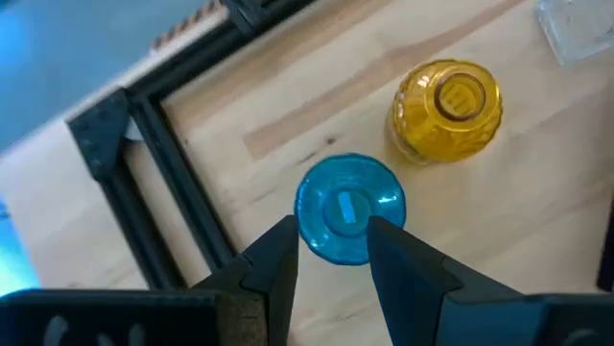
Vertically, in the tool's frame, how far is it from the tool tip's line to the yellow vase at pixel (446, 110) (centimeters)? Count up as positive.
3.3
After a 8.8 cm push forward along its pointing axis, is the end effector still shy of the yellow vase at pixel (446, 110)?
no
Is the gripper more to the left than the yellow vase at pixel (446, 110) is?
yes
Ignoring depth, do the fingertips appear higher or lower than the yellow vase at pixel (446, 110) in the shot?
lower
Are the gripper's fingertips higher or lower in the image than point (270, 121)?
lower
